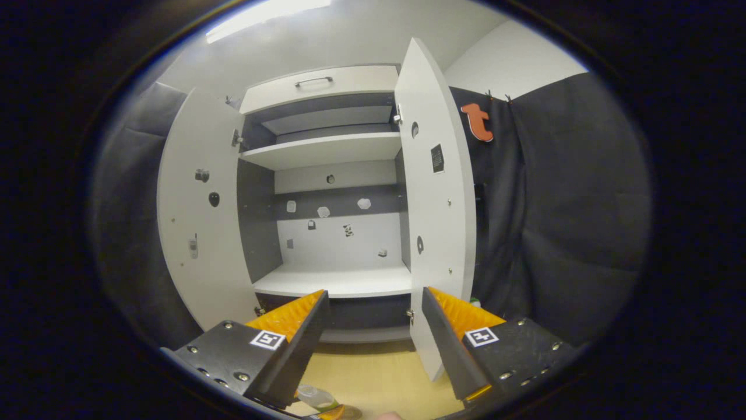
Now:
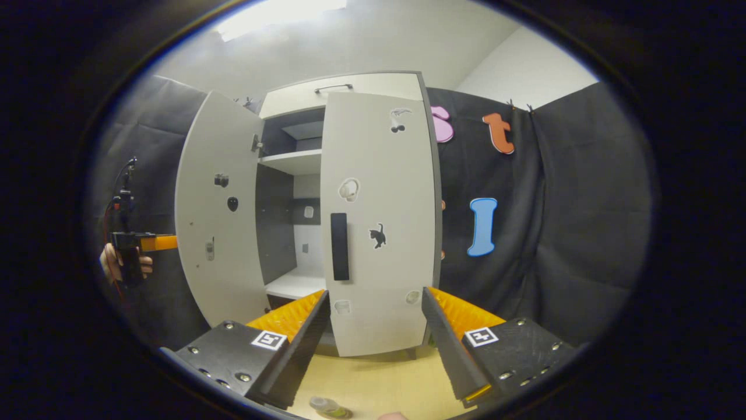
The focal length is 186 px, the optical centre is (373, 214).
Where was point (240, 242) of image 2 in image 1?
[224, 239]
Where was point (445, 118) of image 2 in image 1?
hidden
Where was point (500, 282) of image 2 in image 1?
[488, 268]
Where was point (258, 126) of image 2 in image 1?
[238, 121]
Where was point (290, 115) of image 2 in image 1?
[270, 109]
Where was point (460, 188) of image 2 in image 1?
hidden
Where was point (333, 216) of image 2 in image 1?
moved
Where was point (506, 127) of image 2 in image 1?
[484, 116]
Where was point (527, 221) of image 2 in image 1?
[510, 207]
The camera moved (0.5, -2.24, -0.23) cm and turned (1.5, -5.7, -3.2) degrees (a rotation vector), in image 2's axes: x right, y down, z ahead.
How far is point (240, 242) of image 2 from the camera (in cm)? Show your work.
Same point in image 1: (224, 239)
Lens distortion: too large to triangulate
Depth by eye ≈ 38.7 cm
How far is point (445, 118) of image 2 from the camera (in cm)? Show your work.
Same point in image 1: hidden, so can't triangulate
Depth by eye ≈ 74.1 cm
